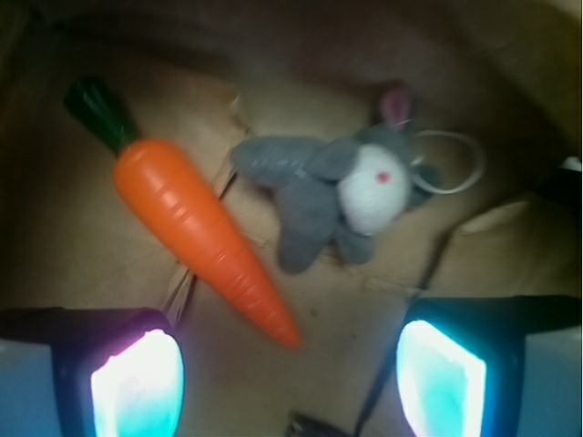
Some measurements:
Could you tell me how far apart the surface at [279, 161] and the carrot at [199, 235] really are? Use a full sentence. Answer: The vector from the surface at [279, 161] to the carrot at [199, 235] has a length of 38 millimetres.
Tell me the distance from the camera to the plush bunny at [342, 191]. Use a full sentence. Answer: Looking through the camera, the plush bunny at [342, 191] is about 101 millimetres away.
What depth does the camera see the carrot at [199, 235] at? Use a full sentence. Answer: In this image, the depth of the carrot at [199, 235] is roughly 106 millimetres.
